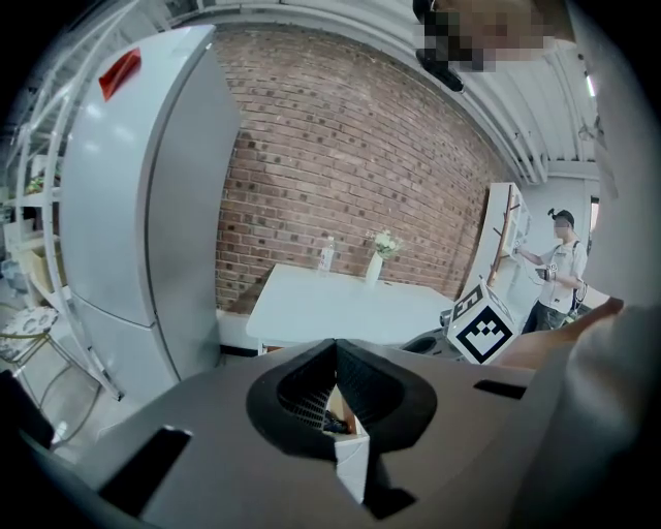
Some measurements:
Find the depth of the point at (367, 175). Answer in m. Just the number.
0.861
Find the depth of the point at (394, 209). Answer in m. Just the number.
0.960
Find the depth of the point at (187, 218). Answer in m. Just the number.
0.425
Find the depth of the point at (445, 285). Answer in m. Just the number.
1.283
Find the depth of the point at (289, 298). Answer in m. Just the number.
0.558
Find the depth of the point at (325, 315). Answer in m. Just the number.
0.512
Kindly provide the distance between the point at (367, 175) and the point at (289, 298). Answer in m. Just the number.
0.813
